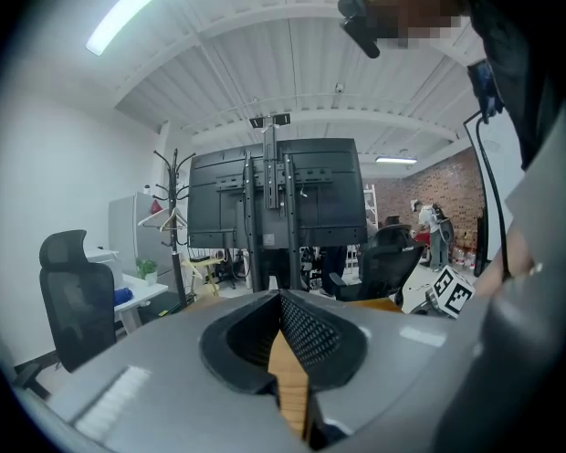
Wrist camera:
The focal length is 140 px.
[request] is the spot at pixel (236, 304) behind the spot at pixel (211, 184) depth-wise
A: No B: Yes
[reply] A: No
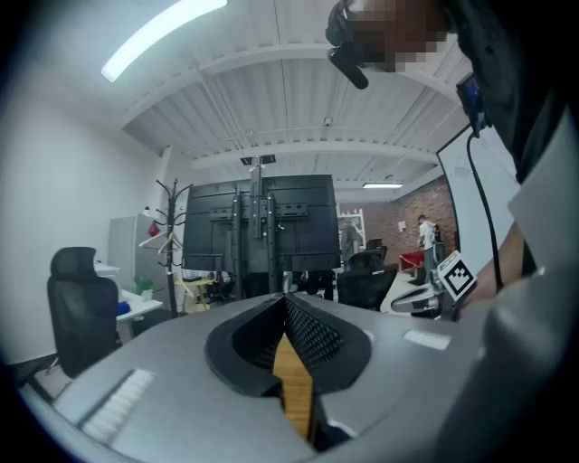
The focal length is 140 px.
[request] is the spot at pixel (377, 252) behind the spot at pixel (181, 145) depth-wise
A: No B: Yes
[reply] A: No
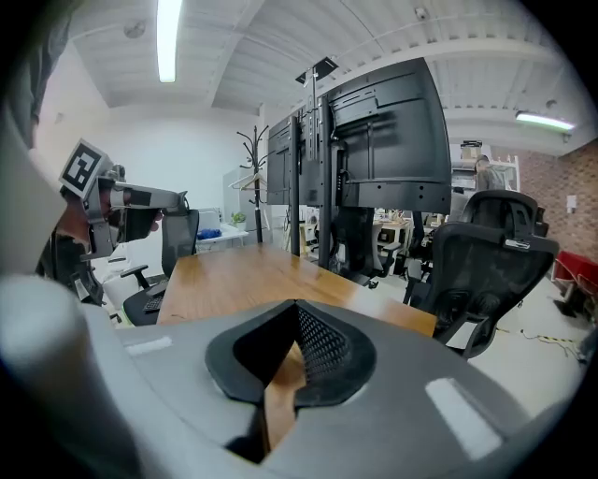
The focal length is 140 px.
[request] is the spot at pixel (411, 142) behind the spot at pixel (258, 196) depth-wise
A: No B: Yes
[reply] A: No
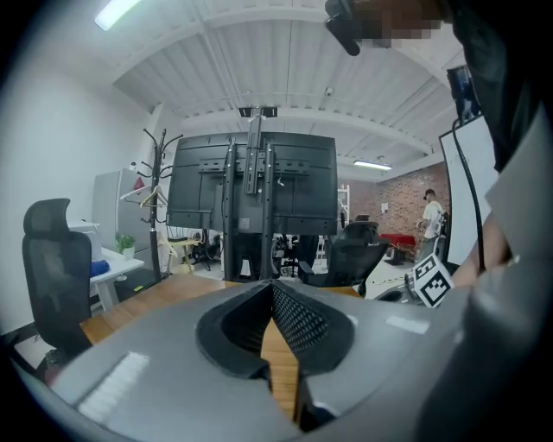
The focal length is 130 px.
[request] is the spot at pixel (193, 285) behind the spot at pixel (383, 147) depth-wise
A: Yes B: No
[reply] B: No
